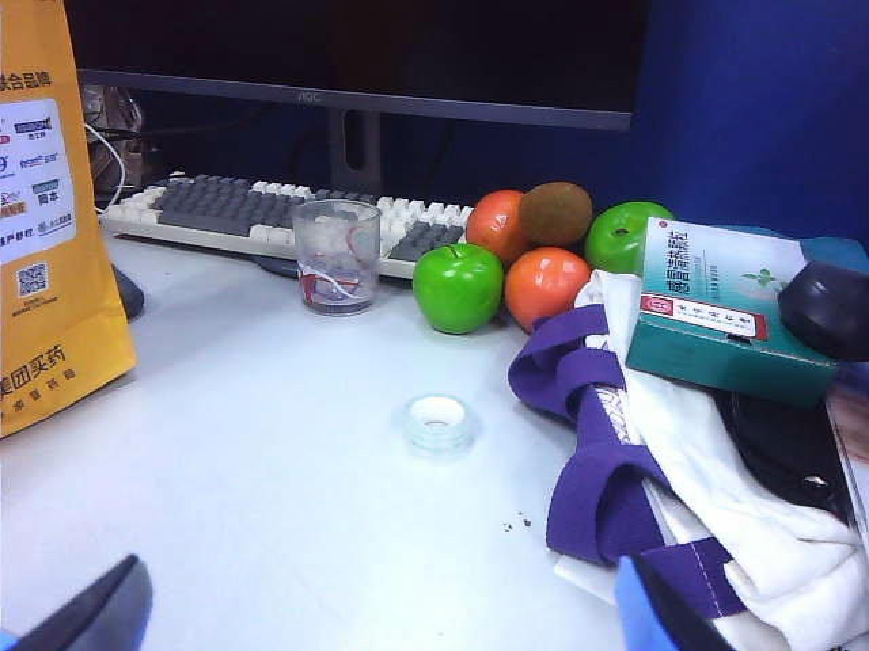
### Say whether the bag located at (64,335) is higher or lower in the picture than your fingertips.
The bag located at (64,335) is higher in the picture.

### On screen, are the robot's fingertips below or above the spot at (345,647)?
The robot's fingertips appear above the spot at (345,647) in the frame.

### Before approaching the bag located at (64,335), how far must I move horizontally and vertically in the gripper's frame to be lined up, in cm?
Aligning the claw with the bag located at (64,335) in gripper coordinates takes 24.5 cm left and 13.8 cm down.

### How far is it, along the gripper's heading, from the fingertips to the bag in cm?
The gripper's remaining advance to be level with the bag is 27.6 cm.

